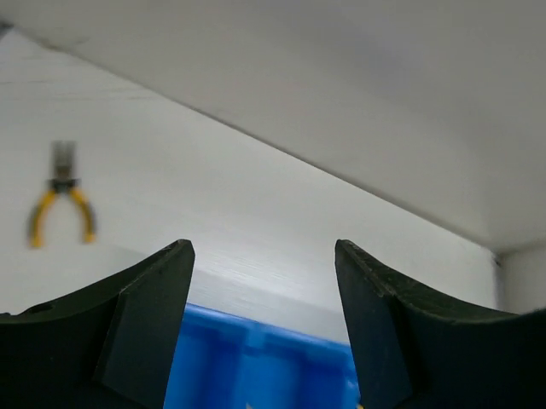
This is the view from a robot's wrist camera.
Prompt: Say the depth of the point at column 124, row 208. (in mm) Number only.
Response: 511

Prompt: Give me the direct distance from the point at column 296, row 138 to the point at column 459, row 209. (in mm) Number only.
Response: 424

Prompt: Of the point at column 296, row 138 and the point at column 459, row 209, is the latter farther from the camera? Reply YES or NO.
Response: YES

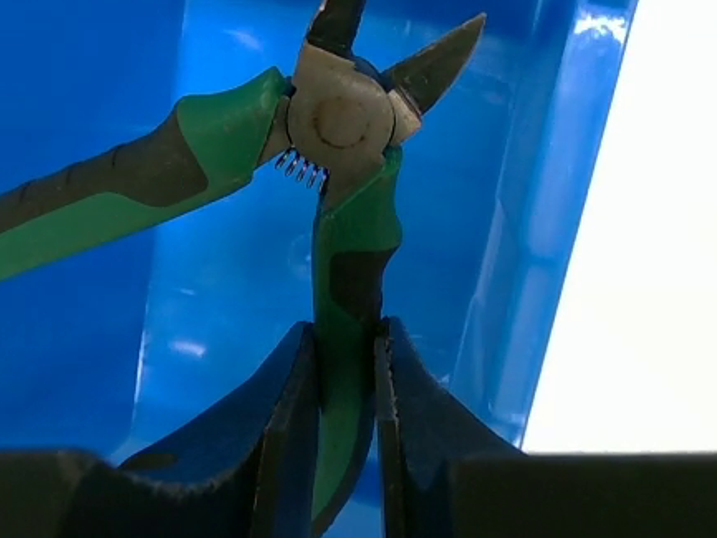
Prompt: Say the depth of the point at column 295, row 530. (in mm) Number only.
Response: 90

Prompt: Give me the direct distance from the point at column 373, row 298 to the point at column 106, row 369. (in mm) Number only.
Response: 155

Prompt: Of the point at column 674, row 411 and the point at column 373, row 298, is the latter farther from the camera? Reply YES or NO.
Response: NO

